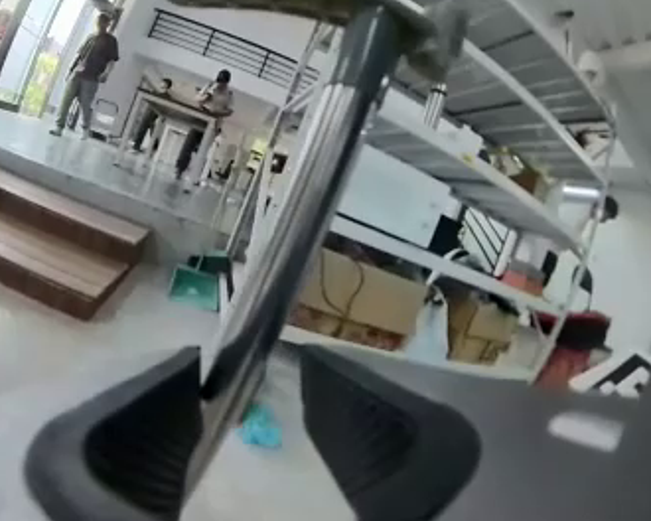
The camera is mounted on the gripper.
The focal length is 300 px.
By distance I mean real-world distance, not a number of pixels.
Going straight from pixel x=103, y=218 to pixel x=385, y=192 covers one hundred sixteen centimetres.
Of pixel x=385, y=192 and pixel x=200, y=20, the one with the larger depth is pixel x=200, y=20.
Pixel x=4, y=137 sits one hundred three centimetres from the camera.
